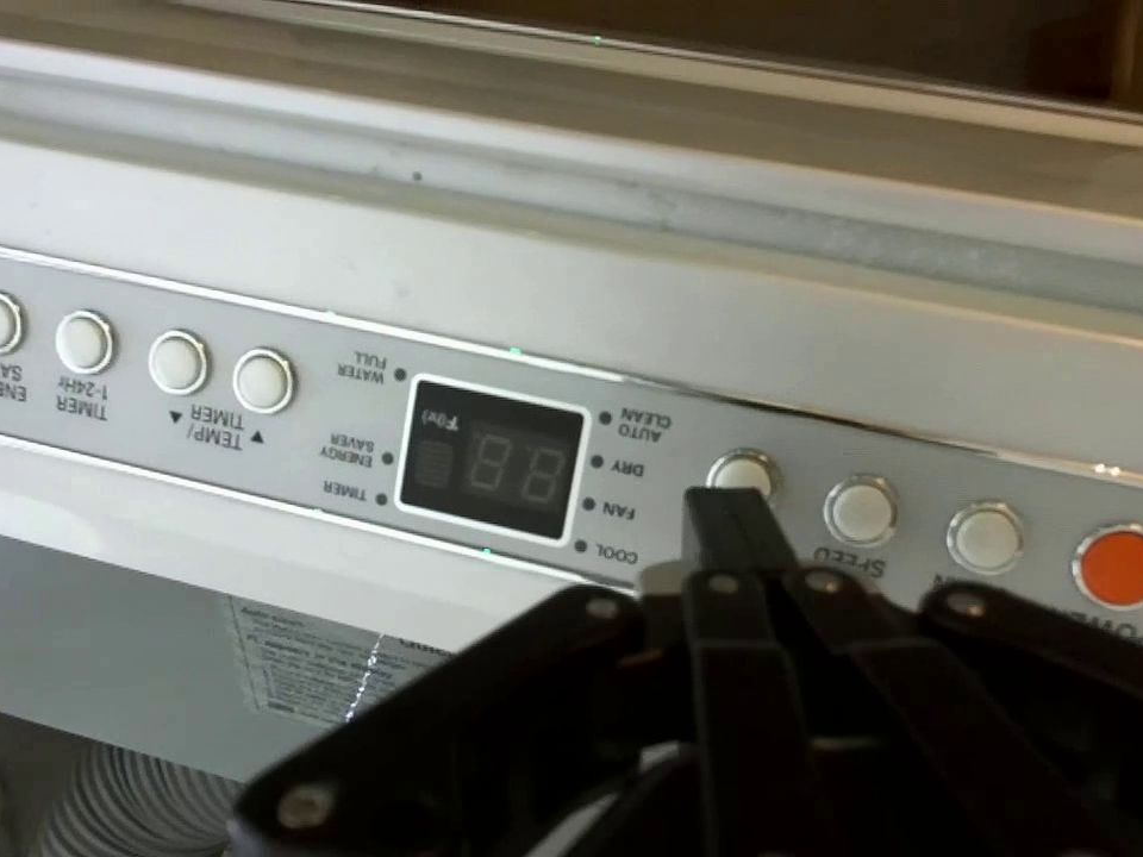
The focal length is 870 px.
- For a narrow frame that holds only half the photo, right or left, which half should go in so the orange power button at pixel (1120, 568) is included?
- Right
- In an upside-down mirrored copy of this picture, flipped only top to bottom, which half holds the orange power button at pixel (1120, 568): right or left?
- Right
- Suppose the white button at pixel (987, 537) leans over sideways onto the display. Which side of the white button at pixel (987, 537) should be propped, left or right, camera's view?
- Left
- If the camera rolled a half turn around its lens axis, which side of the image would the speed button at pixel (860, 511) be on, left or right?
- Left
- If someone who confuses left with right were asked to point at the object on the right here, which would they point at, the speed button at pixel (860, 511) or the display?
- The display
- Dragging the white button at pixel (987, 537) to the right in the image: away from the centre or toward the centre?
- Away from the centre
